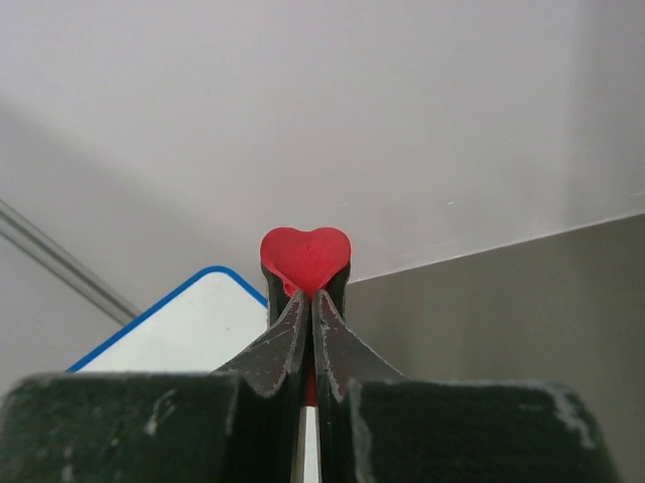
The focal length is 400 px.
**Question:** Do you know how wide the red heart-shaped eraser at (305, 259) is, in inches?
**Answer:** 1.3

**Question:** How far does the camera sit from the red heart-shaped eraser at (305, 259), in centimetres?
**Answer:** 15.2

